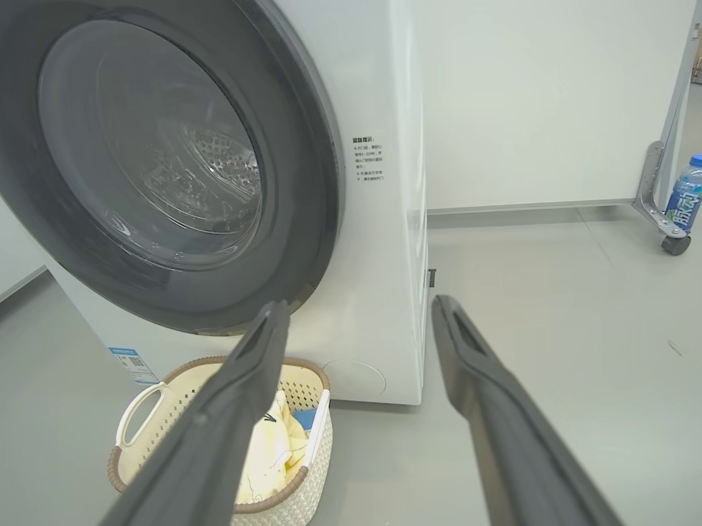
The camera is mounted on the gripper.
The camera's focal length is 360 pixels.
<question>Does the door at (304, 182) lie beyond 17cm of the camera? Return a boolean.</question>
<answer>true</answer>
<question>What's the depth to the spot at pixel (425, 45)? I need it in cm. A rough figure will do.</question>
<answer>82cm</answer>
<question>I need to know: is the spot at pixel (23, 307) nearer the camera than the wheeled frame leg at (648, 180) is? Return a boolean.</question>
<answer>false</answer>
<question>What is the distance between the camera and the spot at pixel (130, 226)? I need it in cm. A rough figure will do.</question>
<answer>51cm</answer>
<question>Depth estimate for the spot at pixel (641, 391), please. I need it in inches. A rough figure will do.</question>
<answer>22in</answer>
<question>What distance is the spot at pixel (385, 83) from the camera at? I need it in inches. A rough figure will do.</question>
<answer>13in</answer>
